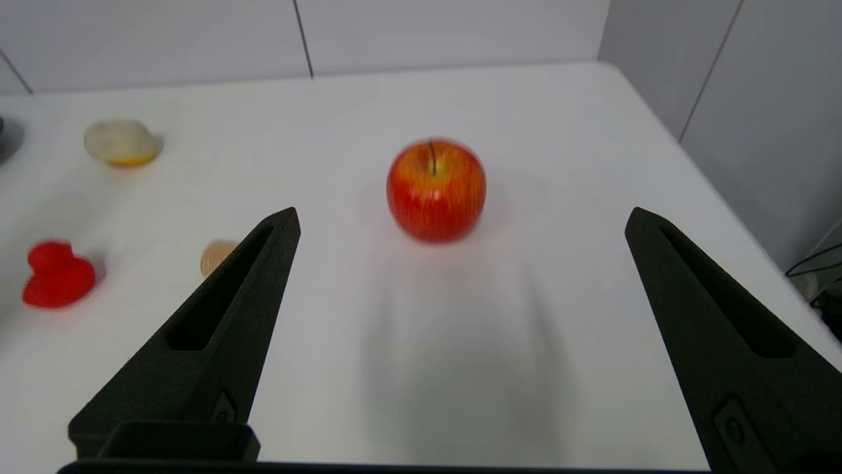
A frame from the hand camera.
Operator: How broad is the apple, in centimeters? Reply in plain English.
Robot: Just about 7.6 centimetres.
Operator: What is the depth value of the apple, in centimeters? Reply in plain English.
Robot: Close to 31.1 centimetres.
